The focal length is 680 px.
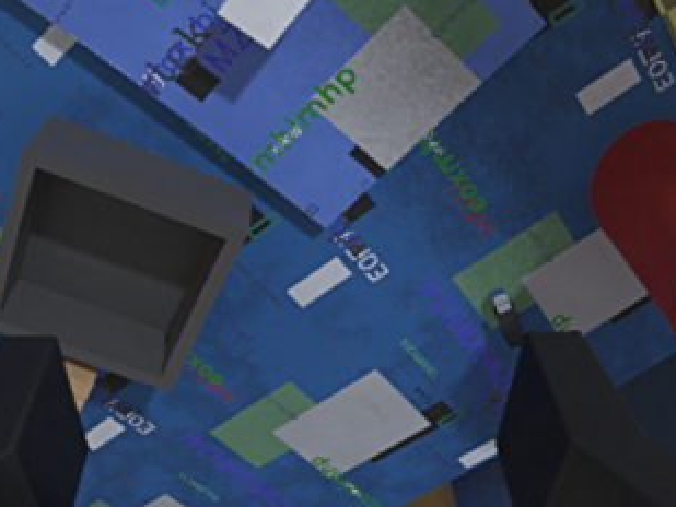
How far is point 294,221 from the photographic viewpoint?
359 millimetres

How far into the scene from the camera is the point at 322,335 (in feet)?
1.312

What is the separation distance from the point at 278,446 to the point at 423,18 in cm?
29.3

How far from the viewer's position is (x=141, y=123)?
323 millimetres

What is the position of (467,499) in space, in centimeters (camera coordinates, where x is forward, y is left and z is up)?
(65.0, -13.3, -24.7)

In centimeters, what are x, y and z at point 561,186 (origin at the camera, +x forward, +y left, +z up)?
(35.8, -12.1, 3.8)

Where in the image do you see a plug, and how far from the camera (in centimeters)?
(508, 317), 39.0 centimeters

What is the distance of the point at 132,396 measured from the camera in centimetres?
41.5

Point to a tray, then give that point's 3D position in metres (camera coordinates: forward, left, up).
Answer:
(112, 252), at (0.356, 0.122, 0.002)

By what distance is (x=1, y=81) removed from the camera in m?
0.303

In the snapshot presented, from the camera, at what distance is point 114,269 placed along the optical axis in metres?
0.362

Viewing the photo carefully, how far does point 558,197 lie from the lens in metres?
0.361

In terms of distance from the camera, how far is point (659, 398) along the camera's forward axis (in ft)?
1.921
